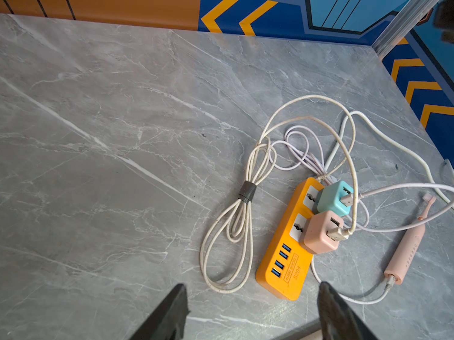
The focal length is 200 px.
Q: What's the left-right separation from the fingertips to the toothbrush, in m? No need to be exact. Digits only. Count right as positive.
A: 0.23
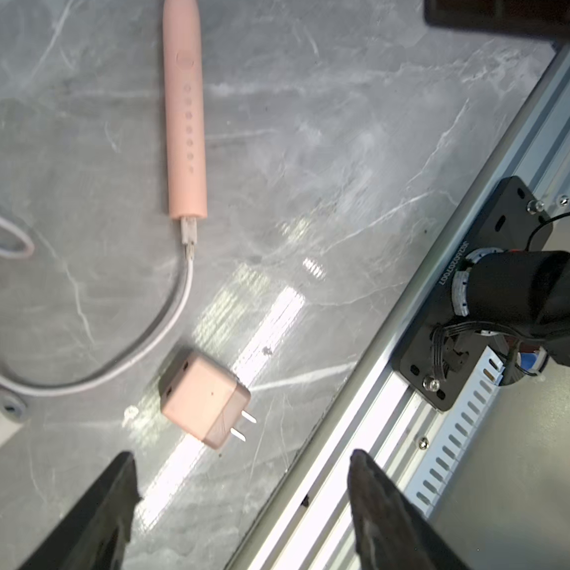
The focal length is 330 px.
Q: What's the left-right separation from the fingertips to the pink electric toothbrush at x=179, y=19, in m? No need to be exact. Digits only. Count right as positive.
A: -0.04
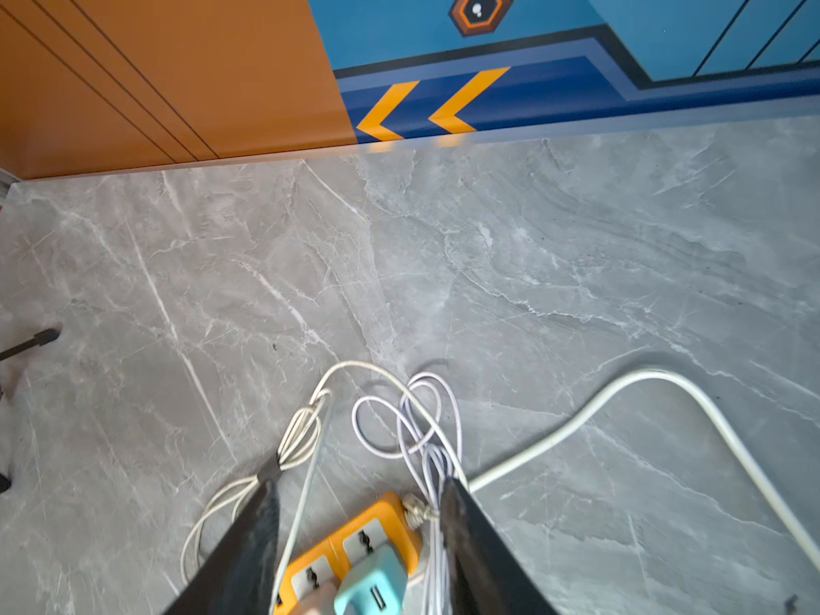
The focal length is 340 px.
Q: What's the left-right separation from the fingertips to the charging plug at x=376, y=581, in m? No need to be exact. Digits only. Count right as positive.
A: 0.01
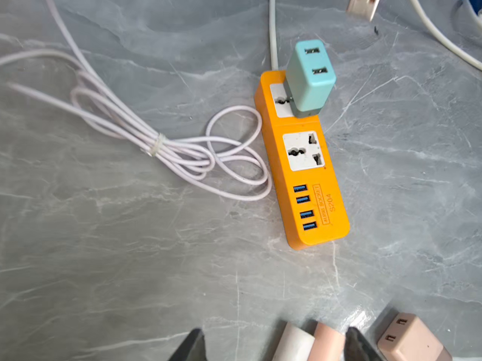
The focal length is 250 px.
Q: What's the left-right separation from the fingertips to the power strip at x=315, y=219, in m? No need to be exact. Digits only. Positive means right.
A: 0.03
